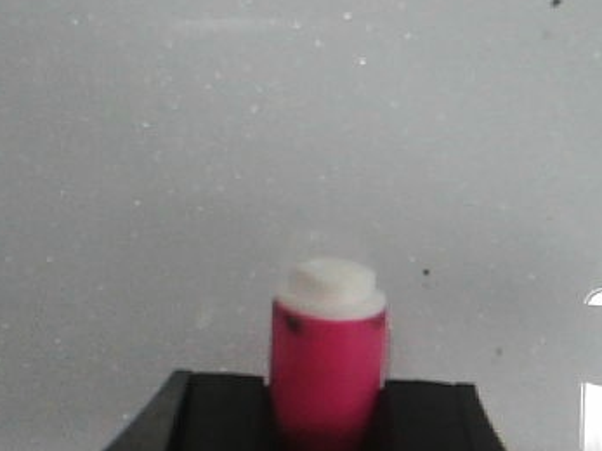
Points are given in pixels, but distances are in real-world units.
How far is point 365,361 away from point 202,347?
0.124ft

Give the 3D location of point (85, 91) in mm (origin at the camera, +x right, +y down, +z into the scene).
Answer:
(-32, -20, 128)

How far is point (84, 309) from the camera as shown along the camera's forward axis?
133 millimetres

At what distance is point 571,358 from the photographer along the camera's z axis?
13.3 centimetres

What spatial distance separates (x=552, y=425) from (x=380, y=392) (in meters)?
0.04

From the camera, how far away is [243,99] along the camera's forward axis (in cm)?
12.7

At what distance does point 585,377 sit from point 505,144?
0.04 metres

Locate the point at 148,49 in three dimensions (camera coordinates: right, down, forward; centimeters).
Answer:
(-2.2, -2.6, 12.6)

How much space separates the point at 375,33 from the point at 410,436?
0.193 feet

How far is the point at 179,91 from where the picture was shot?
0.13 meters

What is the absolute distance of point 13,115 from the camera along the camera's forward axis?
129 millimetres

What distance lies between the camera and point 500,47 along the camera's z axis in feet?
0.41

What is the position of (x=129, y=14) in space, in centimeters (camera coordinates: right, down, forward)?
(-2.5, -3.0, 12.5)

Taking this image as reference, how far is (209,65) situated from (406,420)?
5.9 cm

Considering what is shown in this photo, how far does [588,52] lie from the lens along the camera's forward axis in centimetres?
12.5

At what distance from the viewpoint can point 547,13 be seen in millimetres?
124

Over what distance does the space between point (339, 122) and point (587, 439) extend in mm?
65

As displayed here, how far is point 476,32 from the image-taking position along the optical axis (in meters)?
0.12
